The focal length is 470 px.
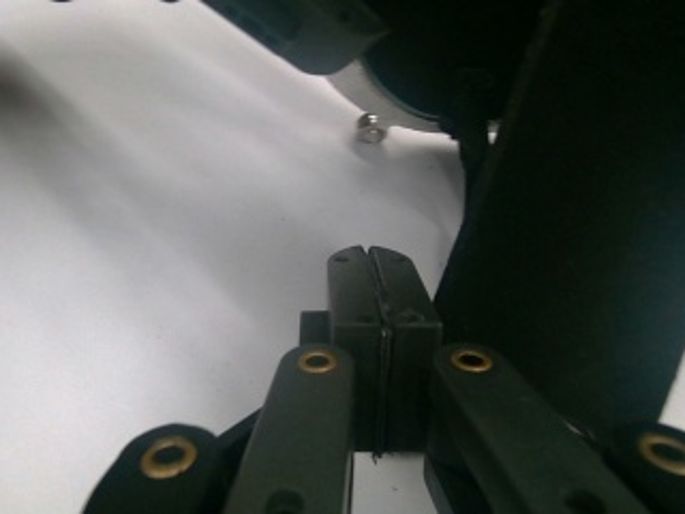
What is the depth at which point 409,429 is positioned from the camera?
0.078m

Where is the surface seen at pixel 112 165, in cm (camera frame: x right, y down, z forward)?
(-7.8, -3.1, 15.5)

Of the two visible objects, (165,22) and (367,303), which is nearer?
(367,303)

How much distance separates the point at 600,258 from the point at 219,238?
0.336 ft

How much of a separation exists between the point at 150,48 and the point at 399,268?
0.166m

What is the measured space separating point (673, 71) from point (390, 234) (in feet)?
0.269

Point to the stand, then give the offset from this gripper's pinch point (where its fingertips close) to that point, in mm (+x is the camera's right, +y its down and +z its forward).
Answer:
[613, 193], offset (53, -20, -12)

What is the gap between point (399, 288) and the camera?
0.085 meters

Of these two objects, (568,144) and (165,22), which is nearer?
(568,144)

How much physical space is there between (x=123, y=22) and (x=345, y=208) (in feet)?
0.465

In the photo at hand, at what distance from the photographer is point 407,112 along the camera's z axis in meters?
0.137

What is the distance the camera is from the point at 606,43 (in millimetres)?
96

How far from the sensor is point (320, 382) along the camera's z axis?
2.53 inches

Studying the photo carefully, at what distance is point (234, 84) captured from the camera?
0.614 feet

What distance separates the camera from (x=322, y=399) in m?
0.061

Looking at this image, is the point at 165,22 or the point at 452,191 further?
the point at 165,22

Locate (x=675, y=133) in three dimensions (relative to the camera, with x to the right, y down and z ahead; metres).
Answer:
(0.069, -0.025, 0.098)

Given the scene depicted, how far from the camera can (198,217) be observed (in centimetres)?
14.7
